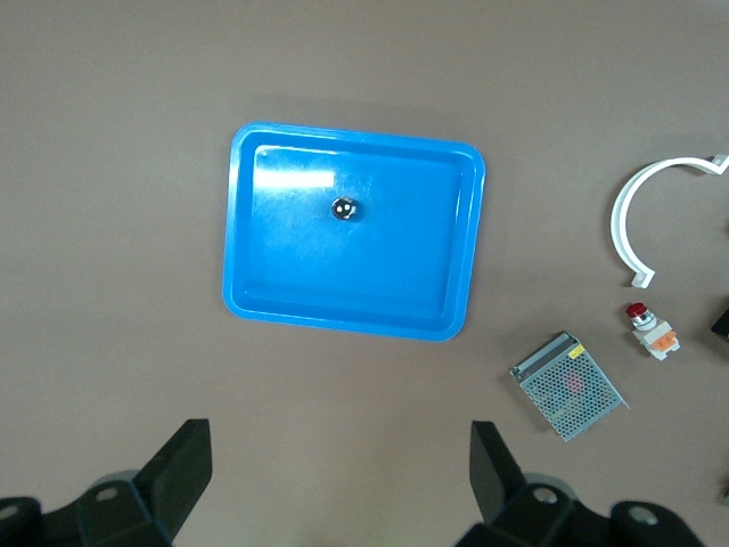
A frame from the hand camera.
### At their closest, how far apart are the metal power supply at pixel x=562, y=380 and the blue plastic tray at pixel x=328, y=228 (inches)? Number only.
4

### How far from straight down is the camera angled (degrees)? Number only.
8

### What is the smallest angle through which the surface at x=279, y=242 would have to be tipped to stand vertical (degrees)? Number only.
90

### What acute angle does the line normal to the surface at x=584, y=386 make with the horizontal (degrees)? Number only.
86

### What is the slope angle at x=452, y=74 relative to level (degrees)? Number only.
0

